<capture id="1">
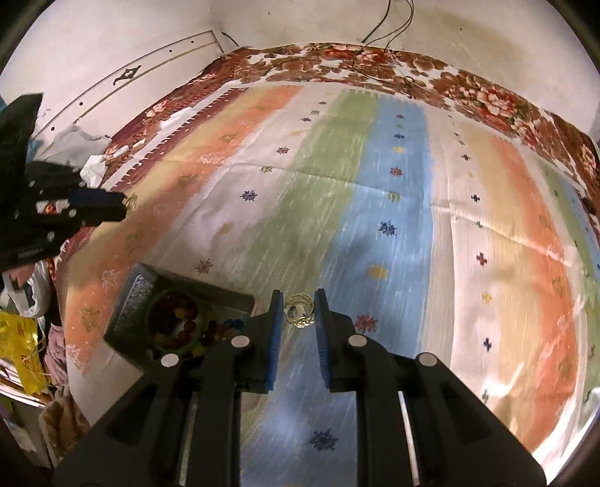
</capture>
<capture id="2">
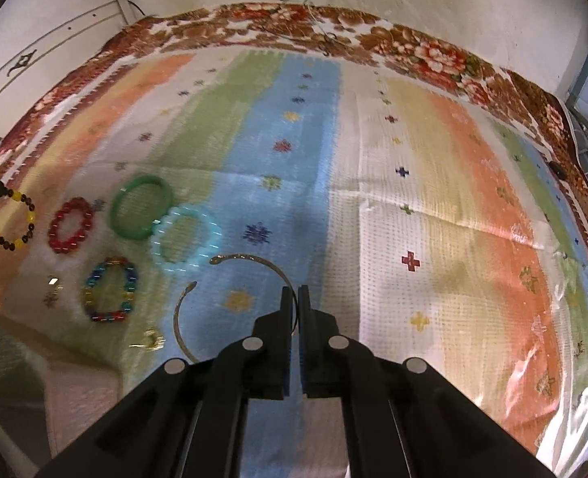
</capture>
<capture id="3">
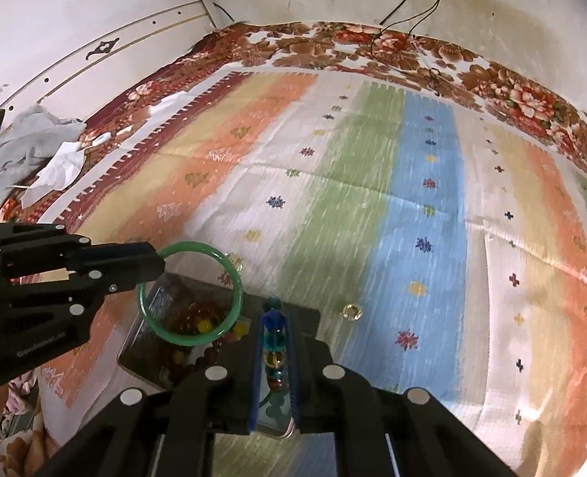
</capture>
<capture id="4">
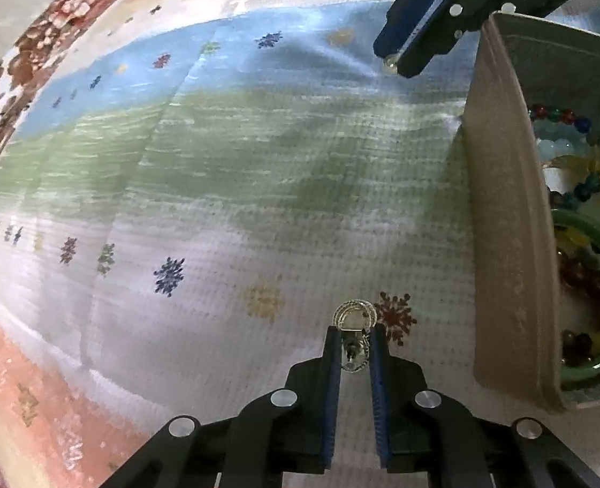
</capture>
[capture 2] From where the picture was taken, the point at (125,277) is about 7.1 inches away.
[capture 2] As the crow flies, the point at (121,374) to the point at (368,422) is 7.3 inches.
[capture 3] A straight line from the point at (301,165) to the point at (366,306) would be 9.0 inches long.
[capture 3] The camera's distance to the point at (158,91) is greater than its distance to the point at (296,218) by 12.6 inches.
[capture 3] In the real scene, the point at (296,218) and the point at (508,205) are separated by 13.5 inches, point to point.
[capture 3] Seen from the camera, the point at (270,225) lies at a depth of 13.0 inches.
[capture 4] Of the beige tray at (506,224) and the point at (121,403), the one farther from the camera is the point at (121,403).
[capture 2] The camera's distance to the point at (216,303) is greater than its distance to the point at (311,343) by 3.8 inches.
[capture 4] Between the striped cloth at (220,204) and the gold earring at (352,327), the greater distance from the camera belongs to the striped cloth.
